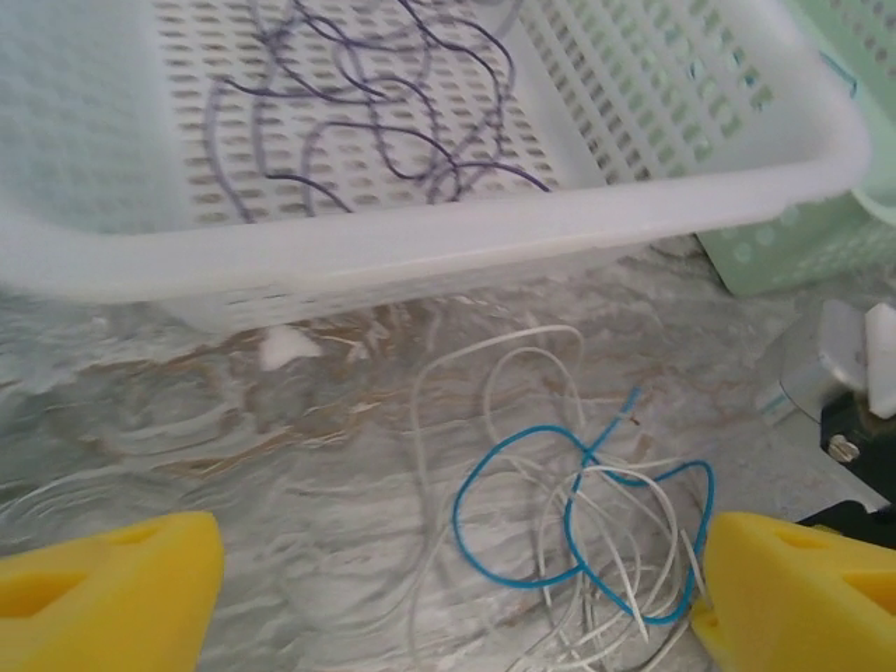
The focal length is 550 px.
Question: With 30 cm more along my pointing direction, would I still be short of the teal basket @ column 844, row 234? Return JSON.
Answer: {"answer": false}

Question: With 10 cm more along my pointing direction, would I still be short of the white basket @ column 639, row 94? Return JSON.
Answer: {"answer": true}

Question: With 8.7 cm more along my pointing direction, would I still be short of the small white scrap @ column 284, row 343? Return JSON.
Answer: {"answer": true}

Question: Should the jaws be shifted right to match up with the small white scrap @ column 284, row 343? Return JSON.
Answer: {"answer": false}

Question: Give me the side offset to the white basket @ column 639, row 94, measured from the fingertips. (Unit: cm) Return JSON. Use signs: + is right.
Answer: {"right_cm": 8.0}

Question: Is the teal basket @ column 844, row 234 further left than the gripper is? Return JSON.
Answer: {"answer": false}

